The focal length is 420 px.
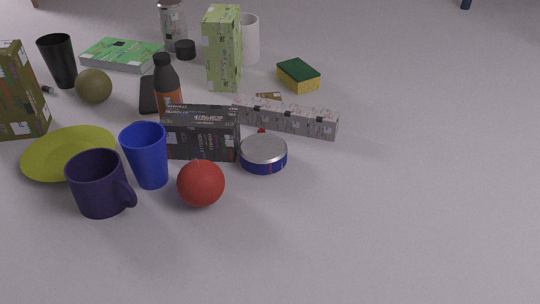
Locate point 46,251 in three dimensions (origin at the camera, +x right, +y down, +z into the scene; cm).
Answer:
(-32.0, 14.3, 59.7)

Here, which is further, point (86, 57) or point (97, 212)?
point (86, 57)

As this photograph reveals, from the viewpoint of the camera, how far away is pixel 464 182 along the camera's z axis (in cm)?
70.1

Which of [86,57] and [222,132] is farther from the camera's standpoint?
[86,57]

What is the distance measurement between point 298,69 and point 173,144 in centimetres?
35.2

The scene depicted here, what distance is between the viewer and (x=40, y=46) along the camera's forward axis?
0.867 m

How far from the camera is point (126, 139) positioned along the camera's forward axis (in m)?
0.665

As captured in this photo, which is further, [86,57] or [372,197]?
[86,57]

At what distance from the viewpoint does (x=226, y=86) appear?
0.917 meters

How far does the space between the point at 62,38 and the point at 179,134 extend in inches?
16.93

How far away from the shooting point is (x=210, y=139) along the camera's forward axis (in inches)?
28.11

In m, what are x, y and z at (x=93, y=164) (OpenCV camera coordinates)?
(-0.284, 0.021, 0.669)

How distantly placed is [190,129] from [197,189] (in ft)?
0.426

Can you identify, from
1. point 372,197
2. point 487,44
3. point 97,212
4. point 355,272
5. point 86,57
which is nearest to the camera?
point 355,272

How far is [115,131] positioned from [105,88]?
10.8 cm

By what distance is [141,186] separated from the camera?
68.9 centimetres

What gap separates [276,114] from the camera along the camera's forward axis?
31.06 inches

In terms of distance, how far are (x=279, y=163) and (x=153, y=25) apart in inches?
28.91

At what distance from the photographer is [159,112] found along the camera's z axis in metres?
0.793

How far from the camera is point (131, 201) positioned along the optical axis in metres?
0.618

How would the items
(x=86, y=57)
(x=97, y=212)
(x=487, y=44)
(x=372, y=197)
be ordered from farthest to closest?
1. (x=487, y=44)
2. (x=86, y=57)
3. (x=372, y=197)
4. (x=97, y=212)

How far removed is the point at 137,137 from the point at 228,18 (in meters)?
0.320

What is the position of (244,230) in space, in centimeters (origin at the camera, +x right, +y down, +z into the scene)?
(-3.8, 11.8, 62.4)
